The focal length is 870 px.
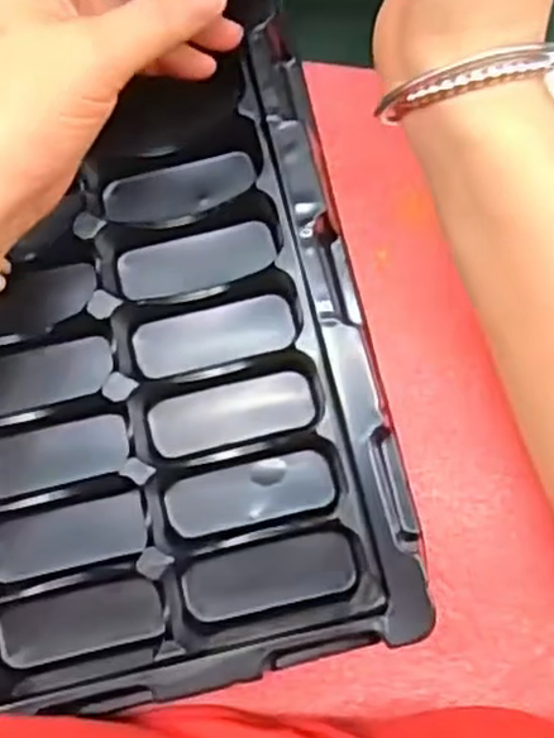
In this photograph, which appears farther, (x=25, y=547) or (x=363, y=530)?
(x=25, y=547)

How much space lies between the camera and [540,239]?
270 millimetres

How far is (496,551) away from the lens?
34.0cm

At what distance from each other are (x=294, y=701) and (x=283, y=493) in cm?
7.4

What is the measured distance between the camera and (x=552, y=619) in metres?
0.338

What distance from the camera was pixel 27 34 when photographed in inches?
10.01

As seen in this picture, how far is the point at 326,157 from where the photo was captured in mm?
350

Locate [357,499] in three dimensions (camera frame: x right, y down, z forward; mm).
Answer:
(27, 44, 303)

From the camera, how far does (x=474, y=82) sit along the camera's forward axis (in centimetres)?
25.6

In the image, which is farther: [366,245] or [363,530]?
[366,245]

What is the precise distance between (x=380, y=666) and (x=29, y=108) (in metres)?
0.234

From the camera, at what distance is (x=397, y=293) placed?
347 mm

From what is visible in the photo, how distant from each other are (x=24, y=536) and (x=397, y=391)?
0.157 metres

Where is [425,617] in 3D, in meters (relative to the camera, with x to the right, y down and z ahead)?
(0.048, 0.079, 0.293)

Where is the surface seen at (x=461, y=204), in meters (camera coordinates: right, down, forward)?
(0.060, -0.054, 0.282)

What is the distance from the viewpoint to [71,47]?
0.256 meters

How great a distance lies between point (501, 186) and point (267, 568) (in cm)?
17.0

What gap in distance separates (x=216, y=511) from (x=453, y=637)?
0.099 m

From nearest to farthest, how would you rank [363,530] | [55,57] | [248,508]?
[55,57]
[363,530]
[248,508]

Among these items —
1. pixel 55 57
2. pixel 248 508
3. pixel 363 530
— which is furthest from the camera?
pixel 248 508

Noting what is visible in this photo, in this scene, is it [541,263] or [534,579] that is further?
[534,579]

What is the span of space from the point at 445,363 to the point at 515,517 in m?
0.063

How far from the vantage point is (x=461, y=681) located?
0.335 m
